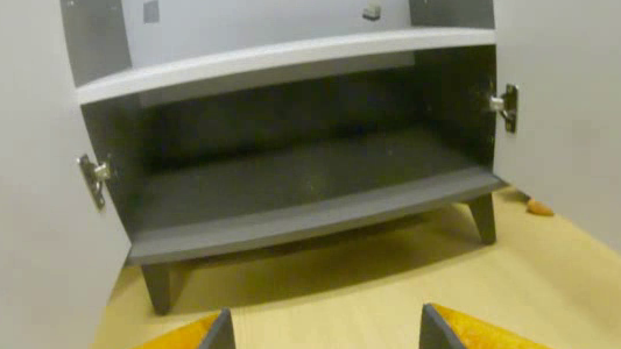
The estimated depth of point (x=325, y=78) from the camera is 568 millimetres.
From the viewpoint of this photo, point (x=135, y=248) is 364 millimetres away.
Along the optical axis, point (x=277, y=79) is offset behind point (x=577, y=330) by 269 millimetres.
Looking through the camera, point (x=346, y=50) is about 323 millimetres away.
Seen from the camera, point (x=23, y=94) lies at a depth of 207 millimetres.
